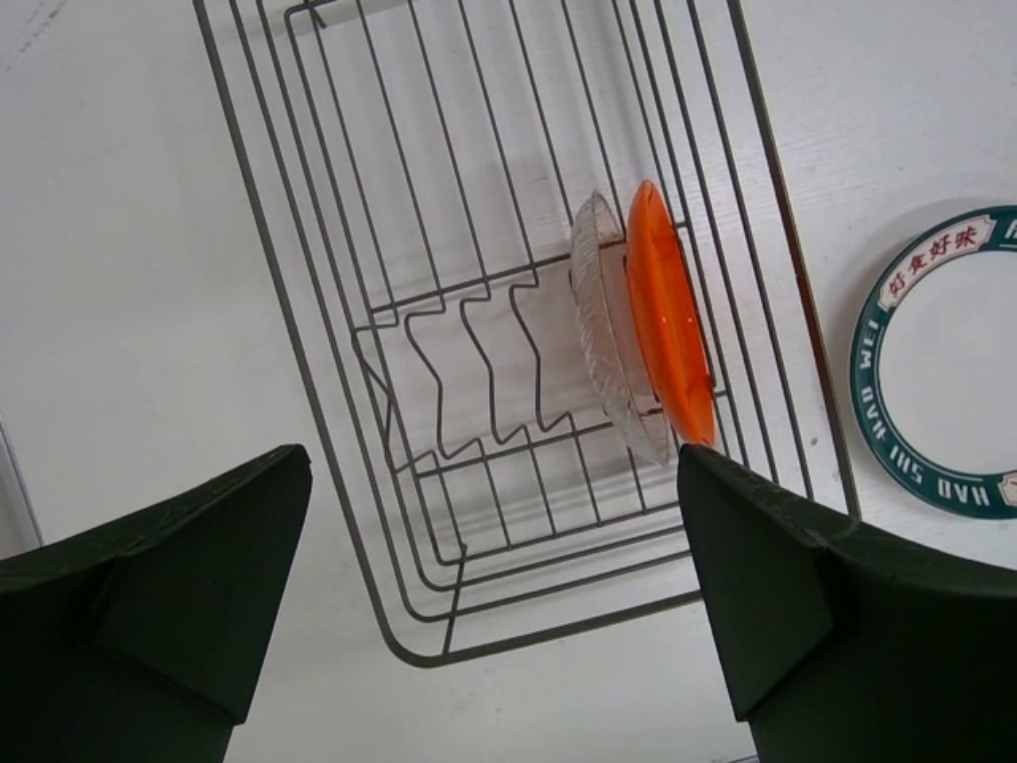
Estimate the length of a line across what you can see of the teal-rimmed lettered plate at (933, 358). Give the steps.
Real size ≈ 17.5 cm
Edge pixels: (933, 229), (933, 504)
Size in the image = 504 - 229 = 275 px
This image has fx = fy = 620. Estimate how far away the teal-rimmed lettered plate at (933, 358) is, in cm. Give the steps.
Distance = focal length · real size / size in the image = 620 · 17.5 / 275 = 39.5 cm
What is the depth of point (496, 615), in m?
0.426
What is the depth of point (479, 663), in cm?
43.0
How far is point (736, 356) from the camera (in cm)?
41.3
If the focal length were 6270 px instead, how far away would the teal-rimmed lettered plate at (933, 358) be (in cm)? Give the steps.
Distance = focal length · real size / size in the image = 6270 · 17.5 / 275 = 399.0 cm
